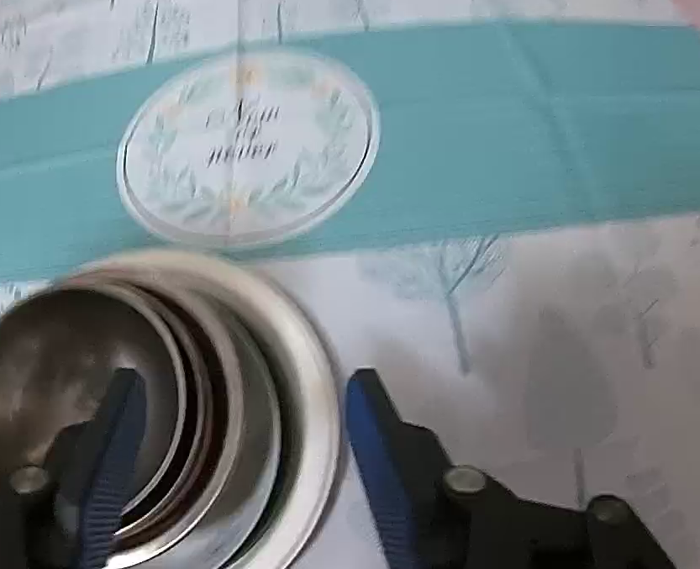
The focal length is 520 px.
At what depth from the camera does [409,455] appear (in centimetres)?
9.6

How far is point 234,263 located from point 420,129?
0.170 meters

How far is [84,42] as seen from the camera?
450 mm

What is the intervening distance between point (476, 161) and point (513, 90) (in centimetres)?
8.7

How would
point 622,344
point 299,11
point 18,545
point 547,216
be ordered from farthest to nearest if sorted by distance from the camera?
point 299,11 > point 547,216 > point 622,344 > point 18,545

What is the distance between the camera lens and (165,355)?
199 mm

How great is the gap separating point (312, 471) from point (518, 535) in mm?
181

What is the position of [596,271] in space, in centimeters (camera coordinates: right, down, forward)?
(16.0, -0.6, 30.4)

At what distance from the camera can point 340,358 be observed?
287 millimetres

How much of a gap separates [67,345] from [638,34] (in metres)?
0.544

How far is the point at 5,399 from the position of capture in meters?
0.190

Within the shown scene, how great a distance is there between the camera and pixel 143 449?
0.184 m

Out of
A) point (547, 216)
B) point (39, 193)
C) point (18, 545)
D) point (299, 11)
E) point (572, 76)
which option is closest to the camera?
point (18, 545)

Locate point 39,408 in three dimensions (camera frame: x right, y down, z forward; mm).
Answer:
(-135, 58, 194)

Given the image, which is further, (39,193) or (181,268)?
(39,193)

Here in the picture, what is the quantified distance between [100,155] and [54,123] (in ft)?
0.266

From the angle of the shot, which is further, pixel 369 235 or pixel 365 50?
pixel 365 50

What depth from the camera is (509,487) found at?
0.250 meters

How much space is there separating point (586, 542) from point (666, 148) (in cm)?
37.8

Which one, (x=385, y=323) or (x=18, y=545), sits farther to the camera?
(x=385, y=323)

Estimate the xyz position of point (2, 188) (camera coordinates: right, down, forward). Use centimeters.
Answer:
(-29.2, -8.0, 35.9)

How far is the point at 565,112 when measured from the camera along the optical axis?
36.6 centimetres

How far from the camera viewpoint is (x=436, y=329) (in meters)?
0.293
